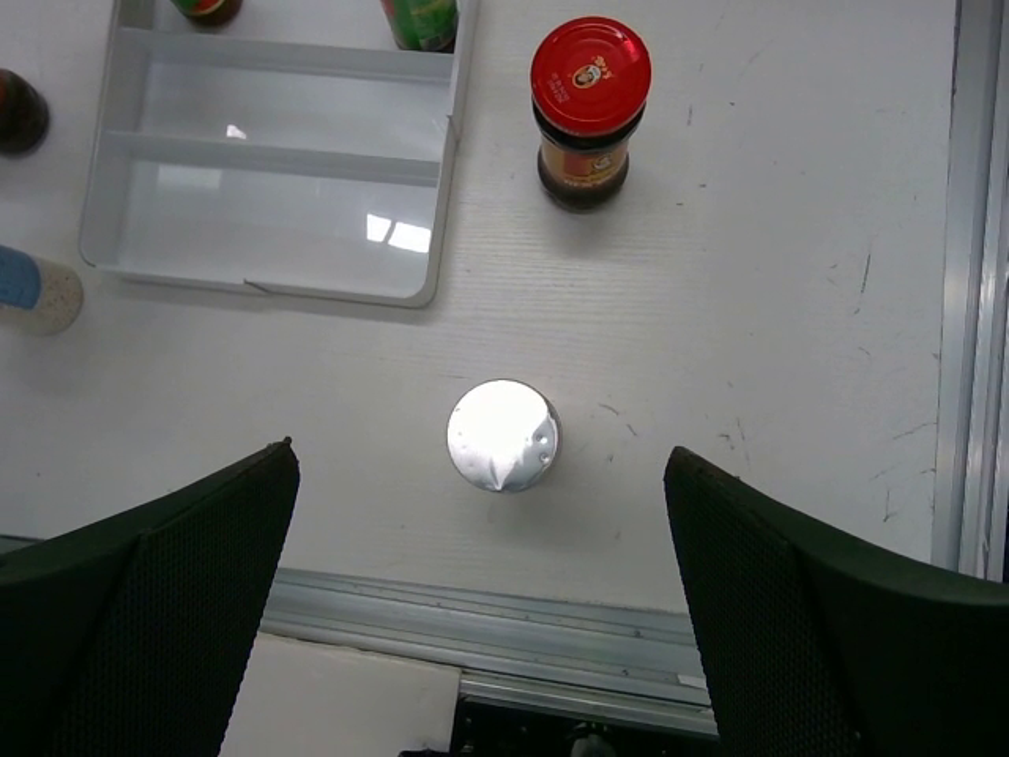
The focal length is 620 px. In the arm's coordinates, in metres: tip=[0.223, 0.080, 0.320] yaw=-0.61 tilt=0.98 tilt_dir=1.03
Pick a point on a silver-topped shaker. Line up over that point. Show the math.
Silver-topped shaker: at (502, 436)
Going straight down, the gripper lands at: (523, 450)
Offset right in the image: about -0.011 m
Offset up in the image: about 0.007 m
Image right, in the arm's axes = (cos(yaw), sin(yaw)) = (cos(-0.61), sin(-0.61)) = (0.820, -0.573)
Image up, in the arm's axes = (-sin(yaw), cos(yaw)) = (0.573, 0.820)
Move = offset right * image right + offset up * image up = -0.011 * (0.820, -0.573) + 0.007 * (0.573, 0.820) = (-0.005, 0.012) m
Goal = tip + move = (0.223, 0.080) + (-0.005, 0.012) = (0.218, 0.092) m
Distance to move = sqrt((-0.005)^2 + 0.012^2) = 0.013 m
Already lined up (within 0.02 m)? 0.013 < 0.02, so yes
